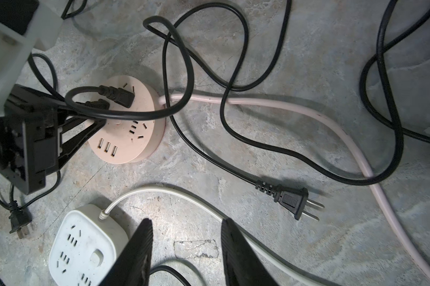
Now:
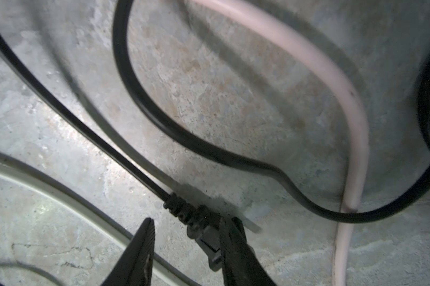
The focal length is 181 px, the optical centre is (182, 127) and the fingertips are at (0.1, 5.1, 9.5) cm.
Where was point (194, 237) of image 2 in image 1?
[277, 201]
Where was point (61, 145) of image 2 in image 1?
[197, 175]
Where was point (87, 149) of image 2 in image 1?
[209, 174]
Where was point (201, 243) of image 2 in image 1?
[283, 204]
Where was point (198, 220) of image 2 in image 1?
[276, 189]
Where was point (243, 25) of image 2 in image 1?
[263, 105]
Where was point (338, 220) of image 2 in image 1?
[364, 185]
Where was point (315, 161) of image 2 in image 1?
[330, 153]
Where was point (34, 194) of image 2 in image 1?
[186, 204]
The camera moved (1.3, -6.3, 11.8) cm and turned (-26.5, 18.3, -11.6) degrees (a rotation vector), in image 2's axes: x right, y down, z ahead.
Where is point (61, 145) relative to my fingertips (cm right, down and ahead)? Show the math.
Match in image 1: (197, 175)
Lens distortion: small
Corrected for the turn = (197, 175) rotated by (26.5, -18.3, 11.6) degrees = (136, 86)
Disparity in x = 136 - 61 = 75 px
Pixels from centre = 136 - 182 = -46 px
Depth = (focal length * move right - pixels from centre * move ahead) / disparity = (181 * 1.3 - (-46) * 11.8) / 75 = (235.3 - (-542.8)) / 75 = 778.1 / 75 = 10.4 cm
Right of the camera = (x - centre x) * depth / focal length = (61 - 182) * 10.4 / 181 = -7.0 cm
Down from the camera = (y - centre y) * depth / focal length = (145 - 127) * 10.4 / 181 = 1.0 cm
Offset = (right, down, depth) - fingertips = (-7.0, 1.0, 10.4) - (0.1, 5.1, 9.5) = (-7.1, -4.1, 0.9) cm
Is that point where the fingertips would close? no
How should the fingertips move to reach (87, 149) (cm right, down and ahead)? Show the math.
Match in image 1: (209, 174)
Lens distortion: small
Corrected for the turn = (209, 174) rotated by (26.5, -18.3, 11.6) degrees = (149, 87)
Disparity in x = 149 - 87 = 62 px
Pixels from centre = 149 - 182 = -33 px
Depth = (focal length * move right - pixels from centre * move ahead) / disparity = (181 * 1.3 - (-33) * 11.8) / 62 = (235.3 - (-389.4)) / 62 = 624.7 / 62 = 10.1 cm
Right of the camera = (x - centre x) * depth / focal length = (87 - 182) * 10.1 / 181 = -5.3 cm
Down from the camera = (y - centre y) * depth / focal length = (149 - 127) * 10.1 / 181 = 1.2 cm
Offset = (right, down, depth) - fingertips = (-5.3, 1.2, 10.1) - (0.1, 5.1, 9.5) = (-5.4, -3.9, 0.6) cm
Is that point where the fingertips would close? no
